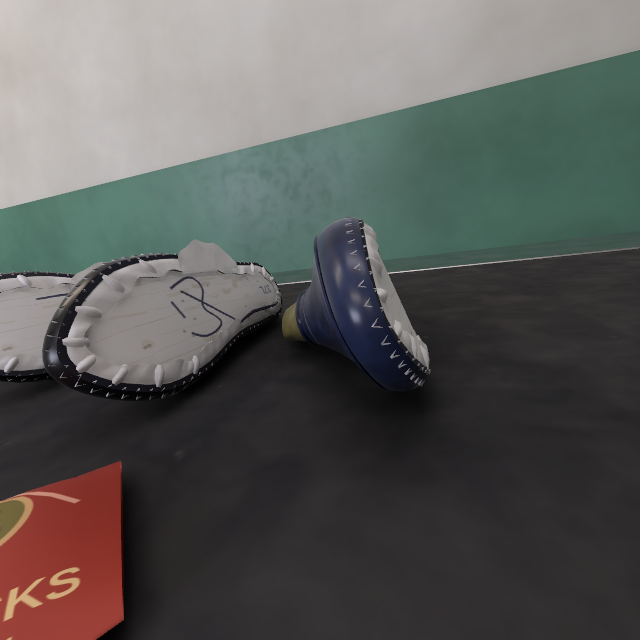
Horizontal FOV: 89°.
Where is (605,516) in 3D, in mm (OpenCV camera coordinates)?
(80, 55, 90)

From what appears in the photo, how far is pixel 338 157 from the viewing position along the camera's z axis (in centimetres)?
78.5

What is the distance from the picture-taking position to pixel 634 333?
0.198 meters

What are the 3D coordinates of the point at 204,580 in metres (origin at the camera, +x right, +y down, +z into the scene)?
(-0.032, 0.072, 0.089)

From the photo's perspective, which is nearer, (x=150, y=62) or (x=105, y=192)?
(x=150, y=62)

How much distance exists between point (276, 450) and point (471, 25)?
2.910ft

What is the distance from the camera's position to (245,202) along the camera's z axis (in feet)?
2.896

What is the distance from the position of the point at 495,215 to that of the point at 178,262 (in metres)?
0.737

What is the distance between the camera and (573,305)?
264mm

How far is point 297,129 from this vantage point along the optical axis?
0.794 meters

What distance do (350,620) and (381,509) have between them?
0.105 ft

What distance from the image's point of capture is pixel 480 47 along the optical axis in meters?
0.654

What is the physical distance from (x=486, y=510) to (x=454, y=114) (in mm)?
819

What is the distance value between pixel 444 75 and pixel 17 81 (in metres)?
1.225

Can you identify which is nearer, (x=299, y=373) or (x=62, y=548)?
(x=62, y=548)

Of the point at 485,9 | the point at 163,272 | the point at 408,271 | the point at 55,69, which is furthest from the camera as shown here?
the point at 55,69

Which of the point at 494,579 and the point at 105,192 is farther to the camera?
the point at 105,192

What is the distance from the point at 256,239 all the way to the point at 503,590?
907mm

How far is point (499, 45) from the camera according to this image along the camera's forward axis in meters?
0.645

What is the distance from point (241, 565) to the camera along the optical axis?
0.302 ft

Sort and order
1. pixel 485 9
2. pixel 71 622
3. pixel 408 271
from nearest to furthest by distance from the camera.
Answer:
pixel 71 622 → pixel 408 271 → pixel 485 9

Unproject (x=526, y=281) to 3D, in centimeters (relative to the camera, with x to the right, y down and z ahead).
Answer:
(23.4, -4.4, 36.4)

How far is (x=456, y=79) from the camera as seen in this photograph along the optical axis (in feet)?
2.232
